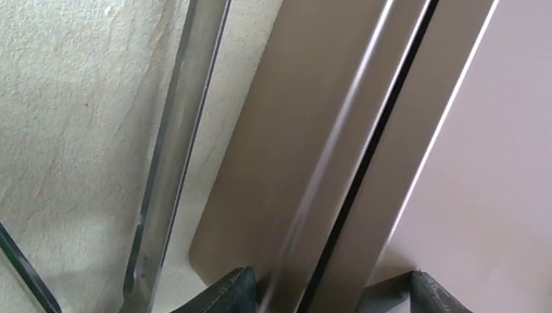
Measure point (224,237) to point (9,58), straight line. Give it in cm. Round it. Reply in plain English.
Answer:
About 8 cm, straight-line.
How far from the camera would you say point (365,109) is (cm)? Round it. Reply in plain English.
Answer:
The camera is 13 cm from point (365,109).
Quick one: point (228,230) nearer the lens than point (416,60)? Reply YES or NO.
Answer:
NO
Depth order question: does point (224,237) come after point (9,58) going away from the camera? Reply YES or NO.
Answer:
YES
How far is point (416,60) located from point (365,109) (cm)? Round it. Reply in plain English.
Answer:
~2 cm
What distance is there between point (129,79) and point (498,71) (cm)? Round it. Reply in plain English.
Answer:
They're about 11 cm apart.
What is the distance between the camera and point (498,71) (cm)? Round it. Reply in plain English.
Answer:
I'd say 13 cm.
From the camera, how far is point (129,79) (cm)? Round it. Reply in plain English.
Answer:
15 cm from the camera.
